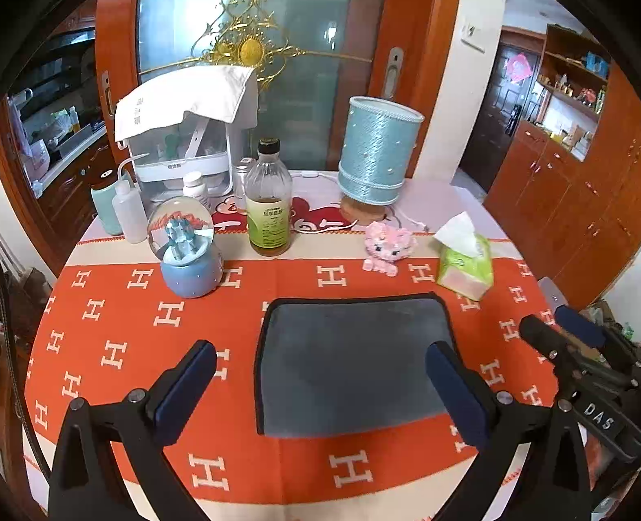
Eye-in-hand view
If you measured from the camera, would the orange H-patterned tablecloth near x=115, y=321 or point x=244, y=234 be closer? orange H-patterned tablecloth near x=115, y=321
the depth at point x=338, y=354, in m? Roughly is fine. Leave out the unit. 0.32
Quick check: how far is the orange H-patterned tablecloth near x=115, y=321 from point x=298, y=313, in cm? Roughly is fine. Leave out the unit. 31
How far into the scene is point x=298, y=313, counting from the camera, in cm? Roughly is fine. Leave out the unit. 35
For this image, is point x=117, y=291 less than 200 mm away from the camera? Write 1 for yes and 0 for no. 0
